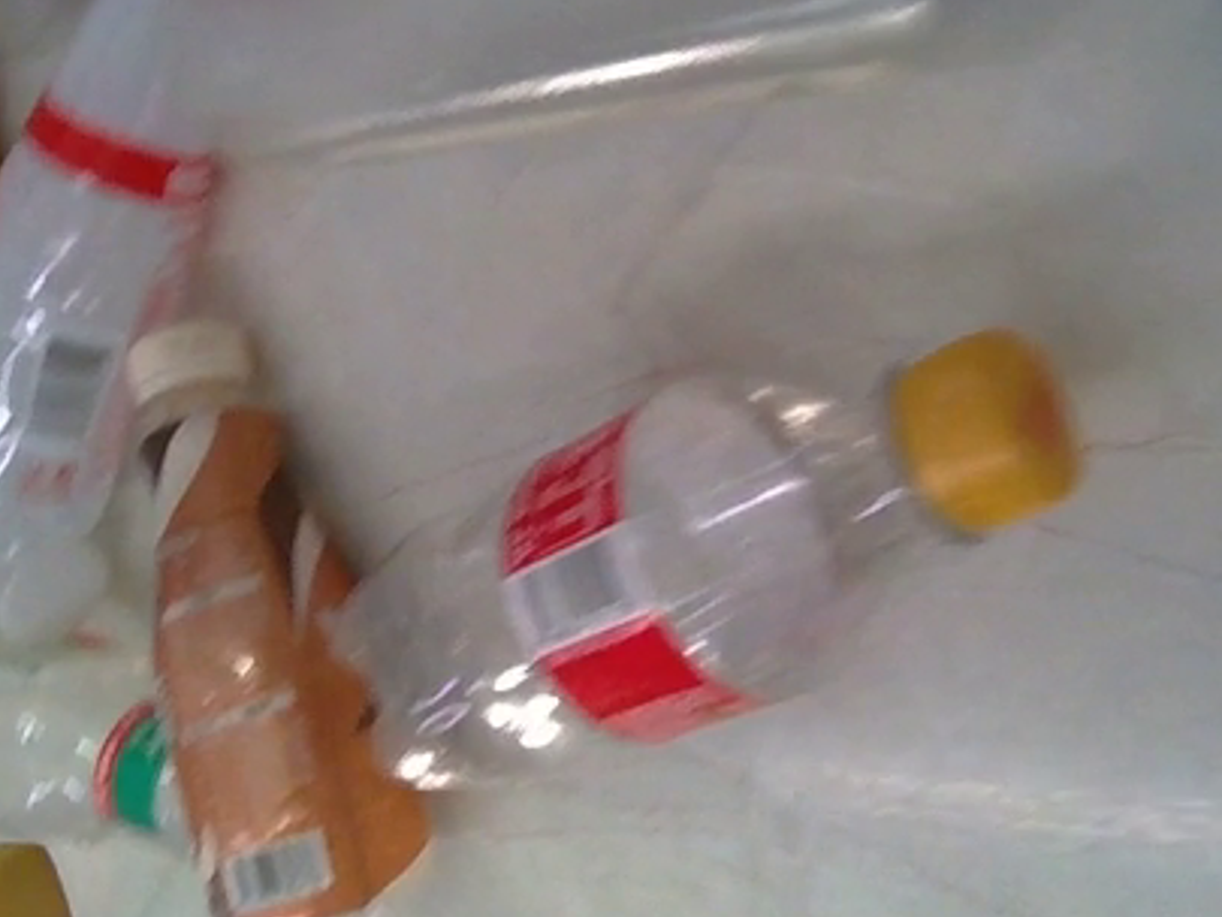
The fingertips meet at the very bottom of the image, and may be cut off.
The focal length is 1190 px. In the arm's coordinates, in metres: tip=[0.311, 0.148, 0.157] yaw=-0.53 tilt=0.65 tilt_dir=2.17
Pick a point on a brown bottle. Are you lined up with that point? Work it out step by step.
Brown bottle: at (260, 728)
Where the gripper would land if lowered straight down: (1117, 515)
Error right in the image ≈ -0.187 m
Error up in the image ≈ -0.069 m
Image right, in the arm's axes = (cos(yaw), sin(yaw)) = (cos(-0.53), sin(-0.53)) = (0.863, -0.506)
Image up, in the arm's axes = (-sin(yaw), cos(yaw)) = (0.506, 0.863)
Move = error right · image right + error up · image up = -0.187 · (0.863, -0.506) + (-0.069) · (0.506, 0.863) = (-0.196, 0.035) m
Goal = tip + move = (0.311, 0.148) + (-0.196, 0.035) = (0.115, 0.183) m
Distance to move = √((-0.196)² + 0.035²) = 0.199 m
Lined up (within 0.02 m)? 0.199 ≥ 0.02, so no
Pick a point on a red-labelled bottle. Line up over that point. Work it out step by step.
Red-labelled bottle: at (710, 559)
Where the gripper would land if lowered straight down: (1117, 515)
Error right in the image ≈ -0.051 m
Error up in the image ≈ -0.003 m
Image right, in the arm's axes = (cos(yaw), sin(yaw)) = (cos(-0.53), sin(-0.53)) = (0.863, -0.506)
Image up, in the arm's axes = (-sin(yaw), cos(yaw)) = (0.506, 0.863)
Move = error right · image right + error up · image up = -0.051 · (0.863, -0.506) + (-0.003) · (0.506, 0.863) = (-0.046, 0.023) m
Goal = tip + move = (0.311, 0.148) + (-0.046, 0.023) = (0.265, 0.171) m
Distance to move = √((-0.046)² + 0.023²) = 0.051 m
Lined up before moving (within 0.02 m)? 0.051 ≥ 0.02, so no
